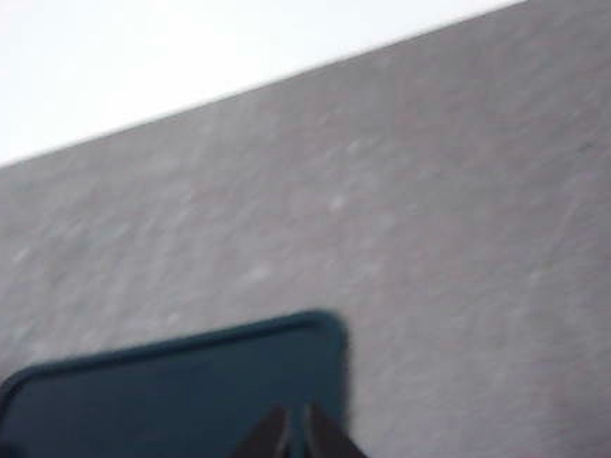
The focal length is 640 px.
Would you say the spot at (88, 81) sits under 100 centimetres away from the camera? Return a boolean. True
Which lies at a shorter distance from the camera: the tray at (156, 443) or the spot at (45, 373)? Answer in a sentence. Checking the tray at (156, 443) against the spot at (45, 373), the one with less depth is the tray at (156, 443).
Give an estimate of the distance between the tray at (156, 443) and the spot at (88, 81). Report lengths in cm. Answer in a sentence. The segment joining the tray at (156, 443) and the spot at (88, 81) has a length of 53.1 centimetres.
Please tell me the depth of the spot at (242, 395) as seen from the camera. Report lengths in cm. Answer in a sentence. The distance between the lens and the spot at (242, 395) is 39.1 centimetres.
